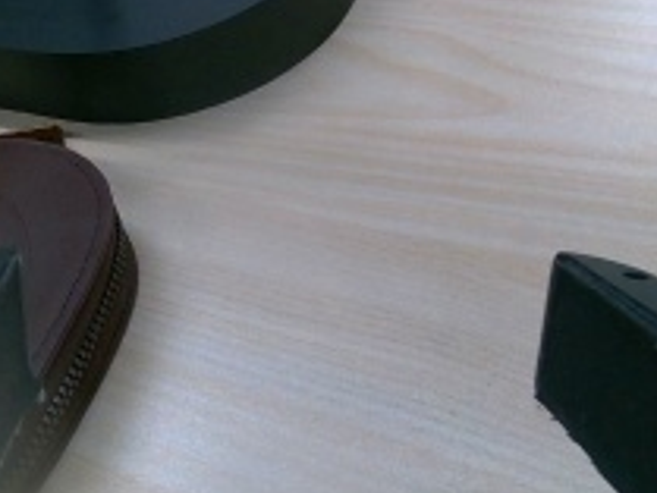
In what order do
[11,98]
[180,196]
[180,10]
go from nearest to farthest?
[180,196] < [11,98] < [180,10]

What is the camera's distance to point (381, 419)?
6.11 inches

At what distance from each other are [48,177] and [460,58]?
0.129 meters

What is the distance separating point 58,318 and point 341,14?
14.1 cm

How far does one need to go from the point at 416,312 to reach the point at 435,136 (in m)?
0.057

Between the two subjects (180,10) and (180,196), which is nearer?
(180,196)

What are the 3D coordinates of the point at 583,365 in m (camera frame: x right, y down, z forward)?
(0.032, 0.015, 0.093)

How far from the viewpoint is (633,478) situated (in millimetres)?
85

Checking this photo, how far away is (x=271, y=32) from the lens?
20.4cm

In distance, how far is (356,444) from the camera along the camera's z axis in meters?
0.152

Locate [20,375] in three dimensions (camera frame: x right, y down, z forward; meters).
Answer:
(-0.044, 0.018, 0.092)

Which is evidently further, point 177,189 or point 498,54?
point 498,54

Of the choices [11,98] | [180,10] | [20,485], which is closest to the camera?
[20,485]

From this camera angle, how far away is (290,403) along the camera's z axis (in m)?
0.158

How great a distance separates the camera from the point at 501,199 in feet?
0.612

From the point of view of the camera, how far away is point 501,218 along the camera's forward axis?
0.183m

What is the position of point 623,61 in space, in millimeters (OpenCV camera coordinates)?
(84, -53, 211)

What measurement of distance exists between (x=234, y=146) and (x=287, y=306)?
5.8 cm

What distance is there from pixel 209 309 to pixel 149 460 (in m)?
0.040

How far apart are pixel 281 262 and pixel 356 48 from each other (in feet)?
0.274

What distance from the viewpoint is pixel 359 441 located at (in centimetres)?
15.3

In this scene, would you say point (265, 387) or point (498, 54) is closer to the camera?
point (265, 387)

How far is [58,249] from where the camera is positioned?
0.155m
